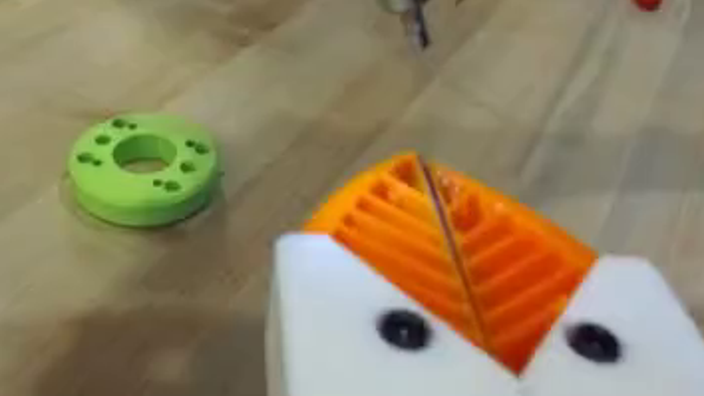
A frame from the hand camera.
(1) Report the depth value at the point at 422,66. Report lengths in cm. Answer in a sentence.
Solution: Seen from the camera, the point at 422,66 lies at a depth of 57.4 cm.
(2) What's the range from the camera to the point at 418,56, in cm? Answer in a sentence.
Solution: In this image, the depth of the point at 418,56 is roughly 58.4 cm.
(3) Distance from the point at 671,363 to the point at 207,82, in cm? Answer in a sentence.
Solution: The segment joining the point at 207,82 and the point at 671,363 has a length of 43.9 cm.
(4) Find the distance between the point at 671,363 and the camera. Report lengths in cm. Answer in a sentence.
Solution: The distance between the lens and the point at 671,363 is 12.0 cm.
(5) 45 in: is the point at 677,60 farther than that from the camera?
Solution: No.
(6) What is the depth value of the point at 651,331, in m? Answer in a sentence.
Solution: The distance between the lens and the point at 651,331 is 0.126 m.
